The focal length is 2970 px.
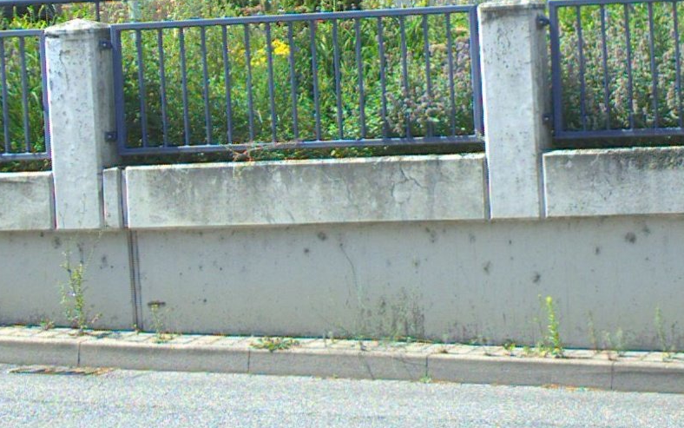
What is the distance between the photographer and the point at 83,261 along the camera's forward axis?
17.1m

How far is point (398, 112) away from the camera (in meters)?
16.6

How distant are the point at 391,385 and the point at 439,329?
2.92 feet

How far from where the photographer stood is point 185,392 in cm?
1500

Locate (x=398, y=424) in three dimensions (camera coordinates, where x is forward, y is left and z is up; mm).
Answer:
(13671, -259, -959)

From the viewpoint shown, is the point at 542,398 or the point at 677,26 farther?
the point at 677,26

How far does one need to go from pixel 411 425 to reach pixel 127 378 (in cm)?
247

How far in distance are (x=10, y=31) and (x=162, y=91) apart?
3.11 feet

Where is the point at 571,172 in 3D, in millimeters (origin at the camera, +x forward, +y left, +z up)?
(16023, -1230, 223)

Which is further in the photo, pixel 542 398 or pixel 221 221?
pixel 221 221

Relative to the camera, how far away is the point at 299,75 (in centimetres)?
1685

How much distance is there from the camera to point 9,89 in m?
17.4

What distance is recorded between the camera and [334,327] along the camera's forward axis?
1661cm

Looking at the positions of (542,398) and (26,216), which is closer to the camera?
(542,398)

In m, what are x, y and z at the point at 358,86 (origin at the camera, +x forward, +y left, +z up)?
(17.15, -0.10, 0.73)

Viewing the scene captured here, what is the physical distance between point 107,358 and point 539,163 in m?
2.64

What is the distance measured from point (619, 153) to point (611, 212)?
32 centimetres

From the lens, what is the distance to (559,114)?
631 inches

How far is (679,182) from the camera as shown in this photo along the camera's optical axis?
15.9m

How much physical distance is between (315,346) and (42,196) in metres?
1.92

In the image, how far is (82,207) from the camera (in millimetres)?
16930
